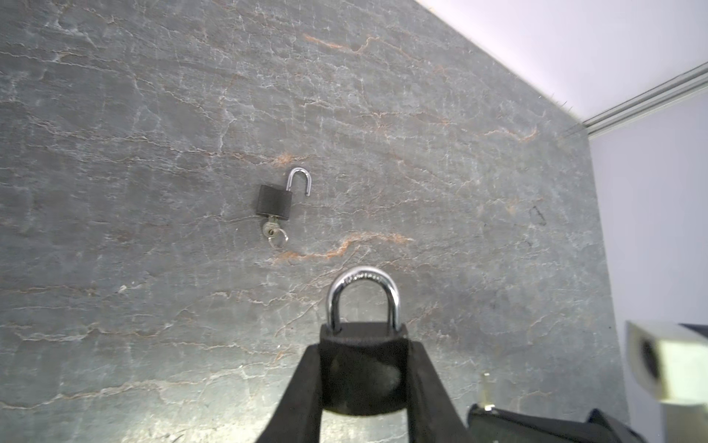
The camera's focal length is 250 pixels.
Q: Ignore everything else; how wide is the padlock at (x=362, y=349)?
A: 3.1 cm
